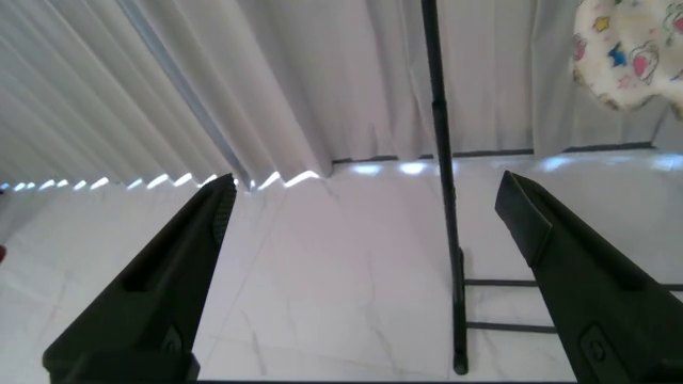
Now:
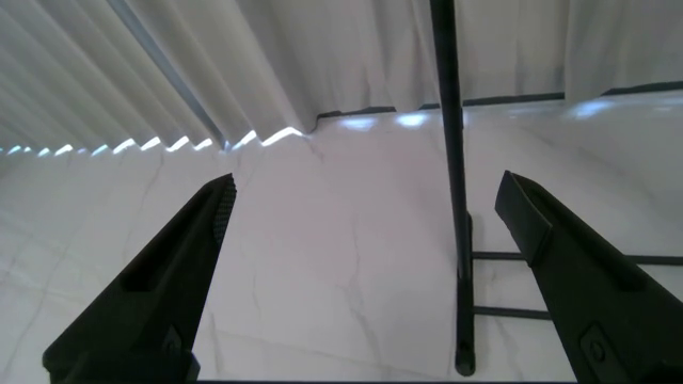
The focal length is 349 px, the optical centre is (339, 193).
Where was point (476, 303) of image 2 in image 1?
[468, 319]
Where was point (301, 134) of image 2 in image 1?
[319, 177]
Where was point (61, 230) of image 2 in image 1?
[105, 259]
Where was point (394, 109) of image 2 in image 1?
[397, 158]
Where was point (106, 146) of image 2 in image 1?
[140, 181]
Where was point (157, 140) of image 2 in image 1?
[189, 176]
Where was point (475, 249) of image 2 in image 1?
[466, 277]
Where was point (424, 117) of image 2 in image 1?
[422, 166]
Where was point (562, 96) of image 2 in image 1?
[532, 152]
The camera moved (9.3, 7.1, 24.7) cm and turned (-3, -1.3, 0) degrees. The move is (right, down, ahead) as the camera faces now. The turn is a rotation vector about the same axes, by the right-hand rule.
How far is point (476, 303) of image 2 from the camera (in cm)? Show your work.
Same point in image 1: (468, 319)
Lens distortion: small
Without the rotation = (468, 319) rotated by (3, 1.3, 0) degrees = (475, 300)
Parallax in y = 300 − 303 = -3 px, too small to triangulate
Estimated depth ≈ 79.8 cm
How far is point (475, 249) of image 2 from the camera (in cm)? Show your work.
Same point in image 1: (466, 277)
Lens distortion: small
Without the rotation = (466, 277) rotated by (3, 1.3, 0) degrees = (474, 259)
Parallax in y = 259 − 249 = 10 px
Pixels from centre = 259 − 193 = 66 px
Depth = (focal length × move down − pixels from centre × move ahead) / parallax = (349 × 7.1 − 66 × 24.7) / 10 = (2477.9 − 1630.2) / 10 = 847.7 / 10 = 84.8 cm
